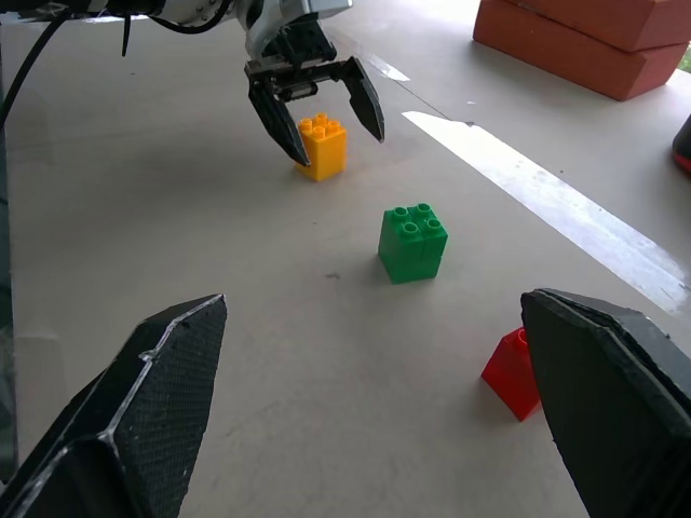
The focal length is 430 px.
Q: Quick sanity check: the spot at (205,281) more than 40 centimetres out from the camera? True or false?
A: False
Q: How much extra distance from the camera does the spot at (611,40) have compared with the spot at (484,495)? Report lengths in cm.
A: About 28.7 centimetres
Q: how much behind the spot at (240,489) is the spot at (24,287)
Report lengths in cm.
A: About 7.2 centimetres
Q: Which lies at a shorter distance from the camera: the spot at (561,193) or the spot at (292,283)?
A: The spot at (292,283)
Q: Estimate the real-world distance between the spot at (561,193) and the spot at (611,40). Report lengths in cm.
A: About 25.6 centimetres
